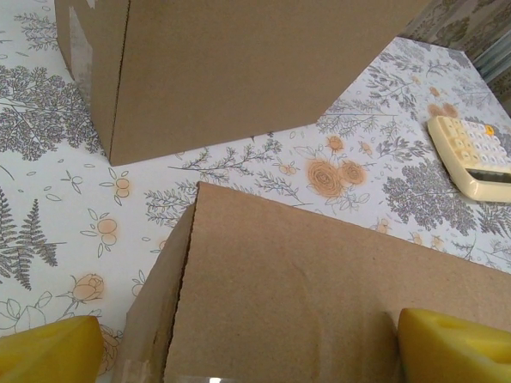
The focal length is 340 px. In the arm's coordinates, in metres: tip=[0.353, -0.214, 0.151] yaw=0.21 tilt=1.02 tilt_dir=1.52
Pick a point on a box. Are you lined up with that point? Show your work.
Box: at (176, 76)
Spot straight below the gripper: (245, 329)
Error right in the picture ≈ -0.022 m
Error up in the picture ≈ 0.148 m
Picture right, in the arm's axes = (cos(yaw), sin(yaw)) = (cos(0.21), sin(0.21)) = (0.978, 0.208)
Picture up, in the arm's axes = (-sin(yaw), cos(yaw)) = (-0.208, 0.978)
Move = error right × picture right + error up × picture up = -0.022 × (0.978, 0.208) + 0.148 × (-0.208, 0.978) = (-0.052, 0.140) m
Goal = tip + move = (0.353, -0.214) + (-0.052, 0.140) = (0.301, -0.074) m
Length of the move = √((-0.052)² + 0.140²) = 0.149 m
Lined up (within 0.02 m)? 0.149 ≥ 0.02, so no
